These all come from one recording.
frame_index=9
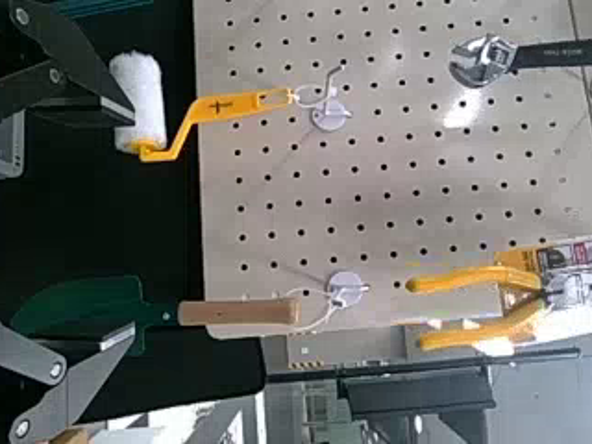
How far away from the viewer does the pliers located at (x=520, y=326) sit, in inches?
About 10.9in.
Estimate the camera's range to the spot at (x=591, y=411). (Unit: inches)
About 83.8in.
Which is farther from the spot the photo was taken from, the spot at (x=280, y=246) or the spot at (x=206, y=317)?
The spot at (x=280, y=246).
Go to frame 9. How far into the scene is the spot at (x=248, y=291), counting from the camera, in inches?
About 15.2in.
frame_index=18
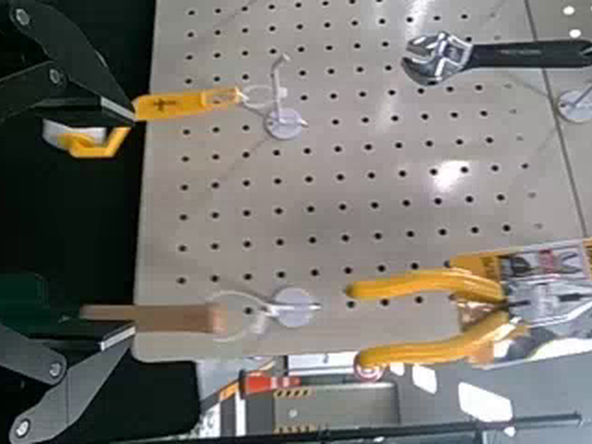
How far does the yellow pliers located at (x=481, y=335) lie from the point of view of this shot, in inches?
About 9.2in.
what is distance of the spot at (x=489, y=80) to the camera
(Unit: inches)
About 15.3in.
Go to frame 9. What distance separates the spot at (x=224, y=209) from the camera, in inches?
About 15.7in.
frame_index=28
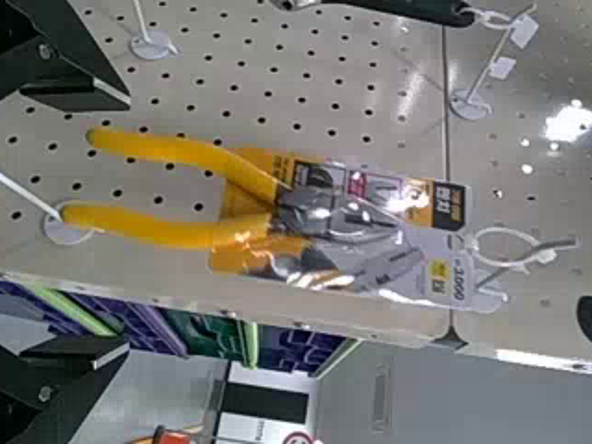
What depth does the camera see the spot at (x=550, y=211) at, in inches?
About 12.2in.
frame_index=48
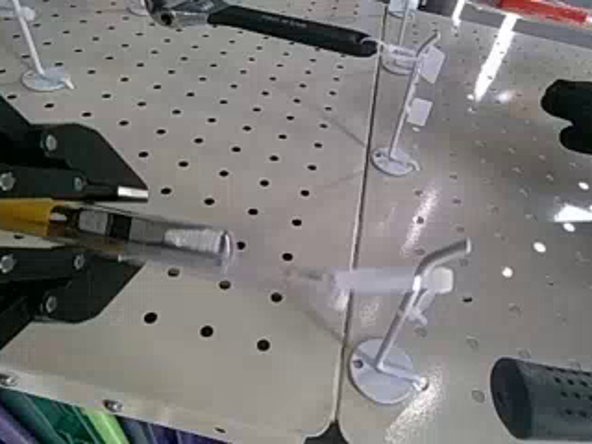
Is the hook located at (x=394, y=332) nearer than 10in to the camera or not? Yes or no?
Yes.
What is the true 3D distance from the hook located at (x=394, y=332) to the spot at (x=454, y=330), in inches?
About 2.7in.
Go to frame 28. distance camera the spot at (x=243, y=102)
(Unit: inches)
About 13.1in.
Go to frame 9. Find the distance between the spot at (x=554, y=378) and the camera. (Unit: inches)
About 85.5in.
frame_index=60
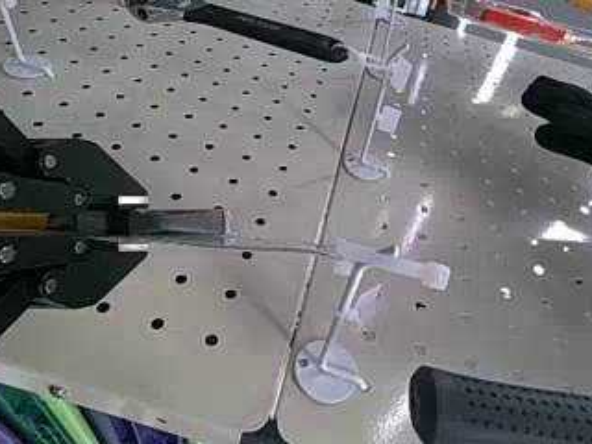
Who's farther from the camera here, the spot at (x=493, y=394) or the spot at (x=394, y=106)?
The spot at (x=394, y=106).
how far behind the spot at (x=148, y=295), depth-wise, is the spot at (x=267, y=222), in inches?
About 1.9in.
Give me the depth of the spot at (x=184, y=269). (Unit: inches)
About 9.0in.
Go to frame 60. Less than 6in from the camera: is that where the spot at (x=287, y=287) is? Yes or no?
No.
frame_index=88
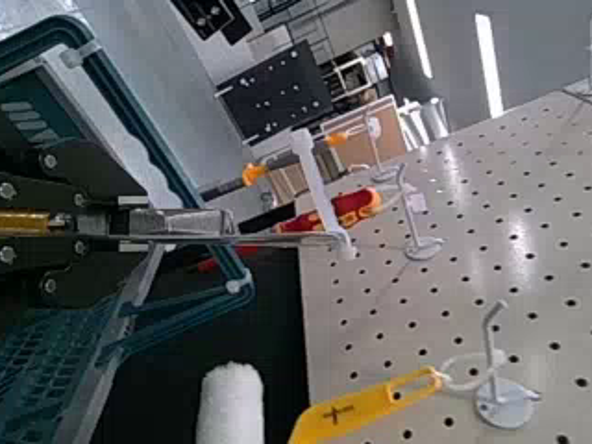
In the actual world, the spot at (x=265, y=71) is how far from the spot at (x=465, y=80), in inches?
About 86.8in.
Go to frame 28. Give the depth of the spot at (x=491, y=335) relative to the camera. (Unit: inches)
About 10.3in.
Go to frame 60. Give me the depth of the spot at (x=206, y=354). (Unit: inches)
About 7.8in.
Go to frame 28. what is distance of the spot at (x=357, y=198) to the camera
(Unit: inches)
About 7.9in.
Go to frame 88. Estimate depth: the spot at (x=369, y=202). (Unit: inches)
About 13.9in.
